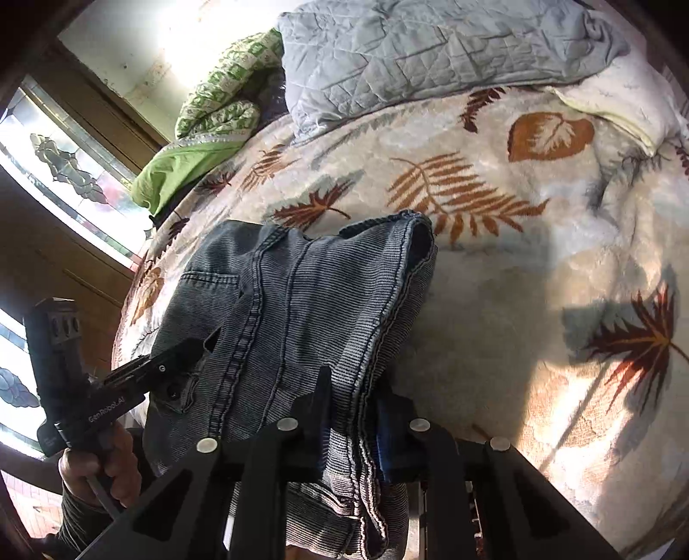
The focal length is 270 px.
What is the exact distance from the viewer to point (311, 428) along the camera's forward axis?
0.08 metres

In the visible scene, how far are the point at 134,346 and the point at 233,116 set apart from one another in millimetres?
583

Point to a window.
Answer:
(56, 181)

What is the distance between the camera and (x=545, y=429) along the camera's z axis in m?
0.11

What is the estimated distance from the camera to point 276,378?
150mm

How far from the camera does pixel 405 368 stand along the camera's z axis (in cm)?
17.1

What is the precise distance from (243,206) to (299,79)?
0.26 metres

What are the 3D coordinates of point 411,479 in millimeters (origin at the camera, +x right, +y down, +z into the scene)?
(19, 53, 66)

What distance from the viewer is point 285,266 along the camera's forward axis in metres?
0.17

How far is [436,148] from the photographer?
26.6 centimetres

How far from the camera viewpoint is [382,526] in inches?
3.54

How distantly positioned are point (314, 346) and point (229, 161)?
0.62 meters

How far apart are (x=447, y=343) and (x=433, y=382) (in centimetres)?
2.7

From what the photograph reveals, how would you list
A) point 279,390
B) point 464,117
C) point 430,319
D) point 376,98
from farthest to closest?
point 376,98 → point 464,117 → point 430,319 → point 279,390

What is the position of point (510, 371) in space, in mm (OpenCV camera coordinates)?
(98, 41, 137)

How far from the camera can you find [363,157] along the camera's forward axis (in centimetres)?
31.8

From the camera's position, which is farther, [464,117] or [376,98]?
[376,98]
